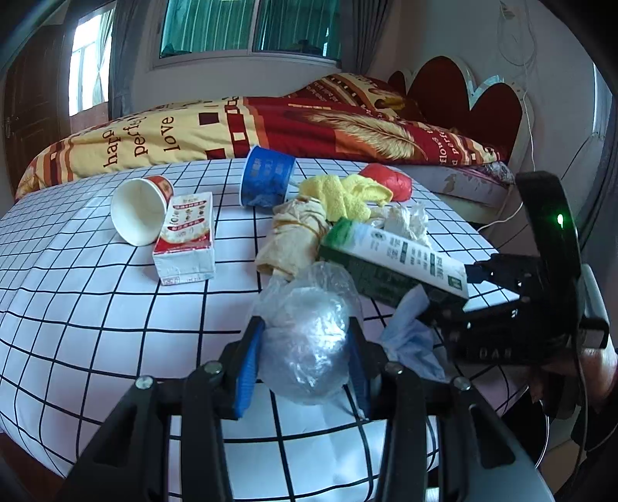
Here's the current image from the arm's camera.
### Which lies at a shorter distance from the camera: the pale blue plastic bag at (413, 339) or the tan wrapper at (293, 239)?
the pale blue plastic bag

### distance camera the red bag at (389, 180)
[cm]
approx. 31.4 centimeters

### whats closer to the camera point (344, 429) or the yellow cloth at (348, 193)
point (344, 429)

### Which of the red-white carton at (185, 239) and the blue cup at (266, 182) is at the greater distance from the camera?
the blue cup

